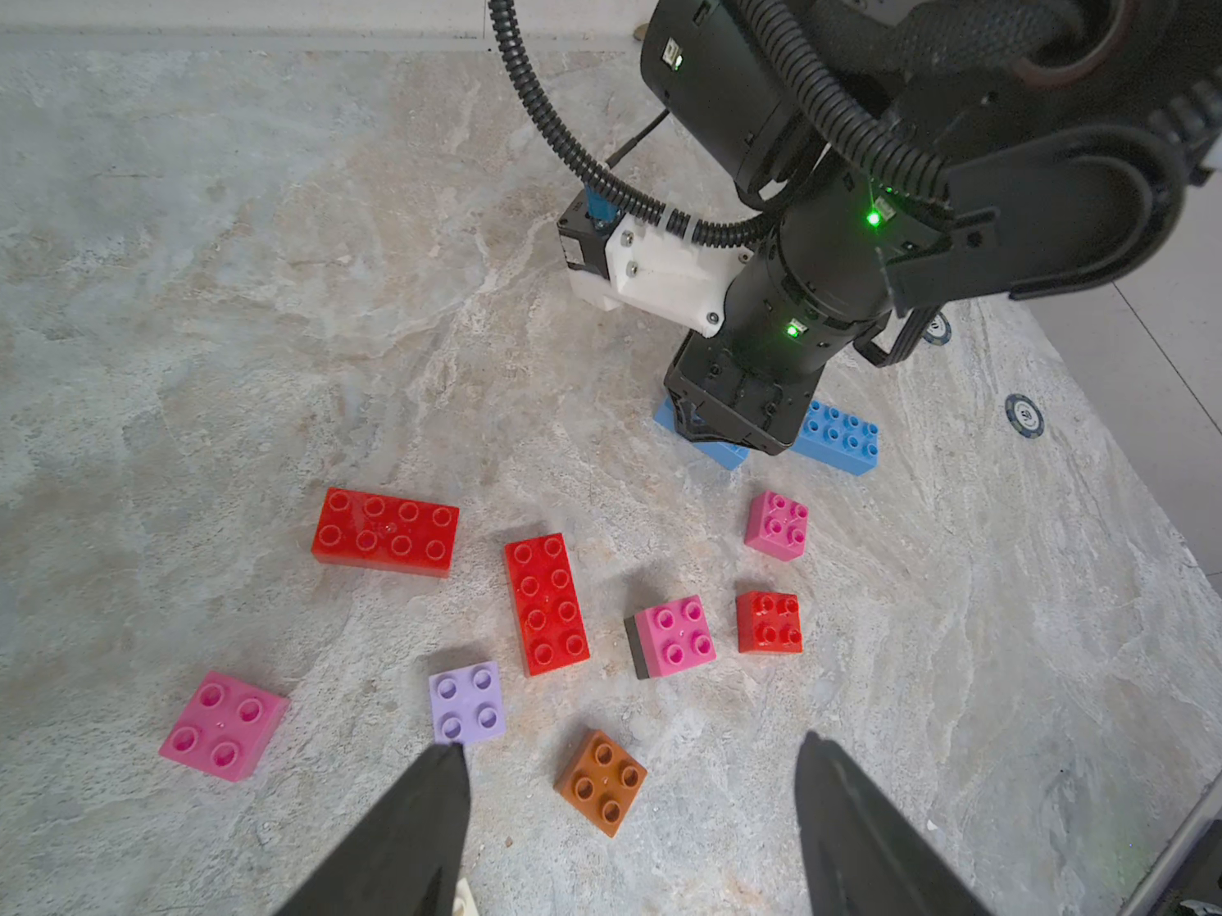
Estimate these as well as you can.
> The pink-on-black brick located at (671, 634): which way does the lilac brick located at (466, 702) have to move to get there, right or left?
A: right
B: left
A
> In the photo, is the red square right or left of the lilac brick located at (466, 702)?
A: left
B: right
B
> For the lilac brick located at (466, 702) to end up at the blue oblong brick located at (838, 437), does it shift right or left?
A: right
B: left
A
